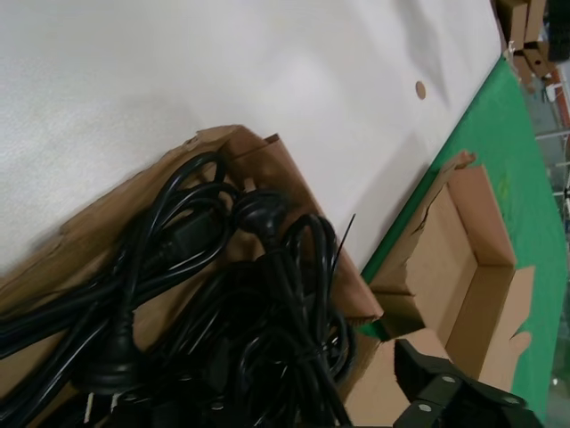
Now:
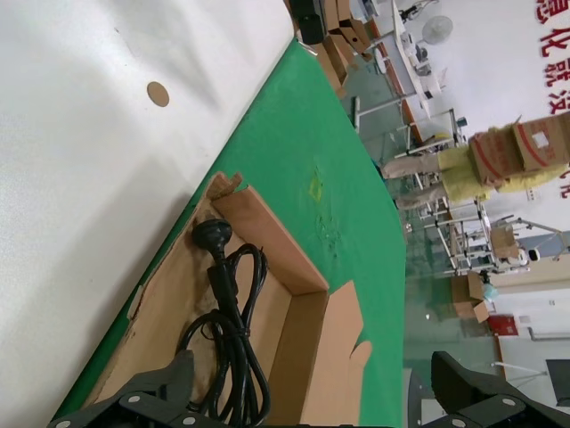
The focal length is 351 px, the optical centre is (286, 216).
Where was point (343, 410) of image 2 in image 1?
[501, 377]
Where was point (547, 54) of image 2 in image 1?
out of view
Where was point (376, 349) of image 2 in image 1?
[530, 349]
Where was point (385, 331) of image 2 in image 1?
[539, 338]
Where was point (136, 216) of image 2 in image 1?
[404, 168]
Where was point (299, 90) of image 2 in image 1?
[501, 102]
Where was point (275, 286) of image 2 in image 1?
[469, 251]
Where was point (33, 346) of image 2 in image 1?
[359, 225]
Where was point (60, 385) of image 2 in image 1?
[366, 254]
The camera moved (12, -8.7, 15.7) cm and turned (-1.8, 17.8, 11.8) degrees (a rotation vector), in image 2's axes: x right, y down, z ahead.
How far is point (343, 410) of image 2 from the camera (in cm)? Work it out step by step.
Match in image 1: (501, 377)
Lens distortion: small
With the camera's turn undone = (501, 377) rotated by (1.8, -17.8, -11.8) degrees = (393, 314)
Disparity in y = 314 - 410 = -96 px
Pixels from centre = 314 - 216 = 98 px
Depth = (focal length * move down - pixels from centre * move ahead) / disparity = (351 * (-8.7) - 98 * 15.7) / (-96) = (-3053.7 - 1538.6) / (-96) = -4592.3 / (-96) = 47.8 cm
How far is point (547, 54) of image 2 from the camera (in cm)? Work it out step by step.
Match in image 1: out of view, so can't triangulate
Depth ~ 391.6 cm
